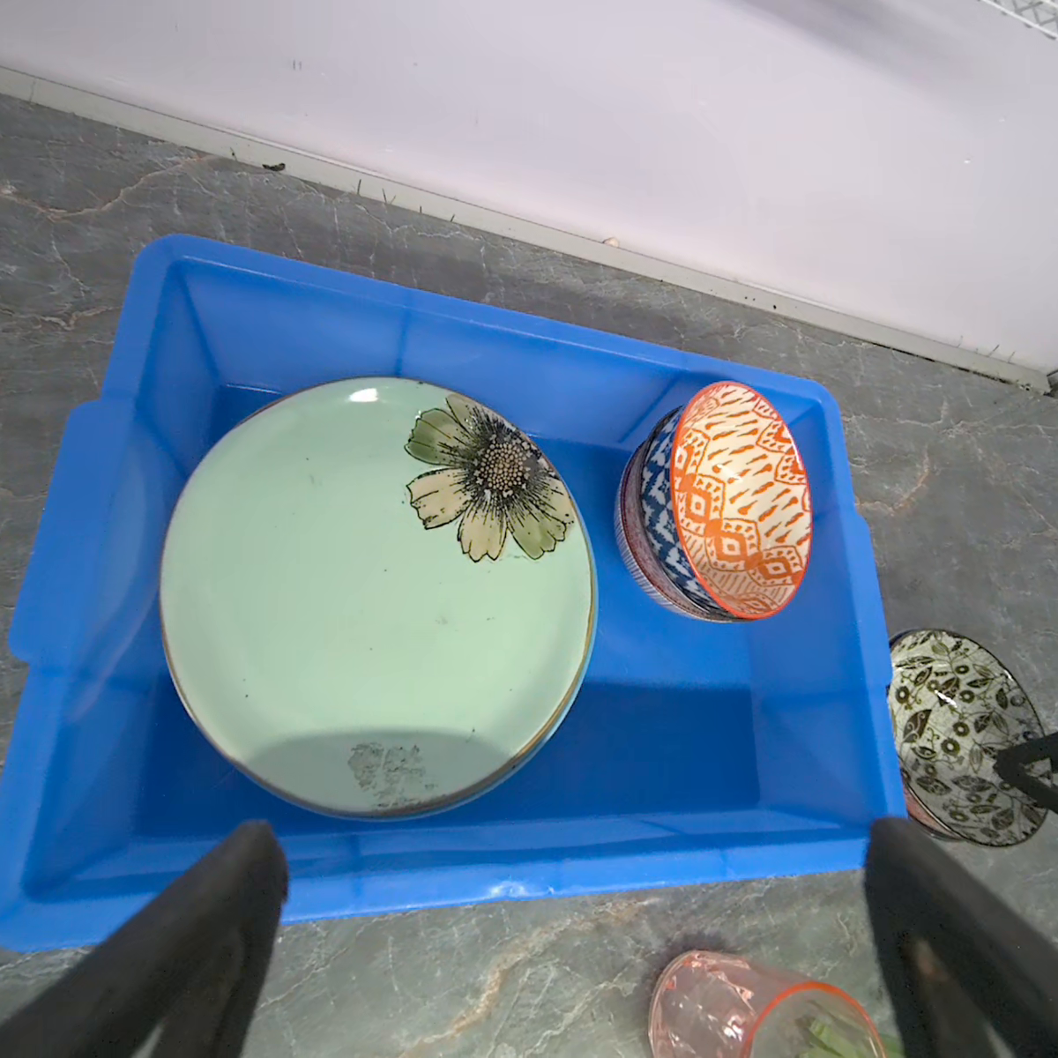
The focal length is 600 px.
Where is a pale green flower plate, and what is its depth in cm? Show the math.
Pixel: (383, 575)
Edges: (378, 378), (378, 817)
Apparent span = 817 - 378 = 439 px
Actual span ~ 19.8 cm
Distance = focal length * actual span / apparent span = 600 * 19.8 / 439 = 27.1 cm
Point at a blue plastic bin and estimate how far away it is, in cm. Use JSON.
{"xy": [718, 765], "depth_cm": 36.6}
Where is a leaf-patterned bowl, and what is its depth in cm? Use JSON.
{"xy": [964, 714], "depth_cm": 38.9}
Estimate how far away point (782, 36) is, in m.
0.36
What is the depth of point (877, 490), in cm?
49.4
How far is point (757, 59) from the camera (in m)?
0.37
